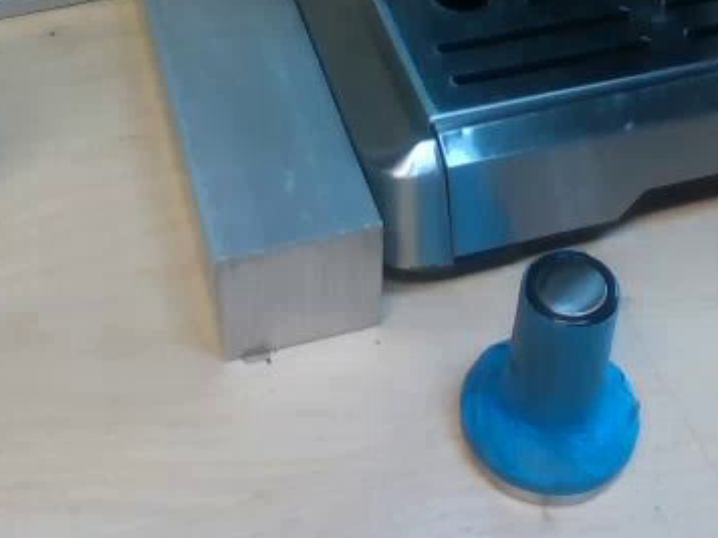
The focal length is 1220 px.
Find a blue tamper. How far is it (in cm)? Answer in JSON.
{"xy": [553, 395], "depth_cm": 32.5}
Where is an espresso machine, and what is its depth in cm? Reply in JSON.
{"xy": [622, 123], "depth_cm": 37.3}
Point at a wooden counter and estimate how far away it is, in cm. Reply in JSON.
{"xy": [75, 303], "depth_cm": 39.2}
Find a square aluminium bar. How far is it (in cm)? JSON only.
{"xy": [226, 23], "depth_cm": 40.5}
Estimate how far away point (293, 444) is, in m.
0.355
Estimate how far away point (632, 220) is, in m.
0.408
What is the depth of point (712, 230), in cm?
40.4
